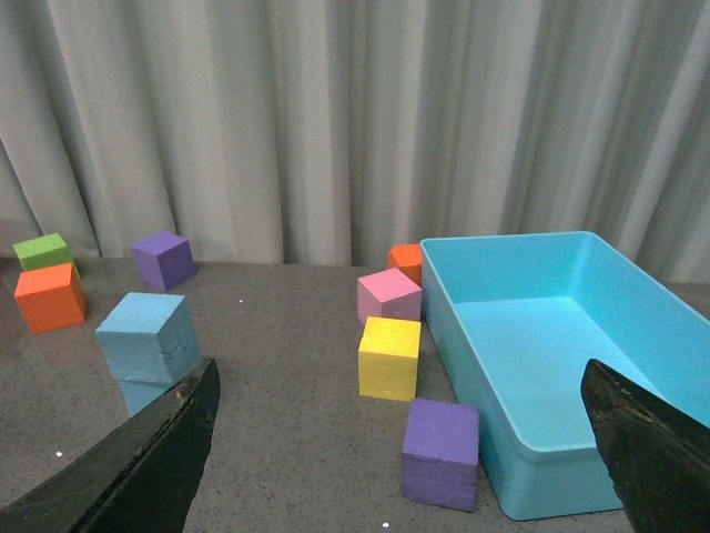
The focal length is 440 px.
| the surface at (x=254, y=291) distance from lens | 649 millimeters. |
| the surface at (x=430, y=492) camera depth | 356 millimeters. |
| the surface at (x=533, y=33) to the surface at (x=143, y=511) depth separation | 469 millimeters. |
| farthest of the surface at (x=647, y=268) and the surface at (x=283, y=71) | The surface at (x=647, y=268). |
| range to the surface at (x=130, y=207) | 676 millimeters. |
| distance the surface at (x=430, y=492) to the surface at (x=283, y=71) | 541 millimeters. |
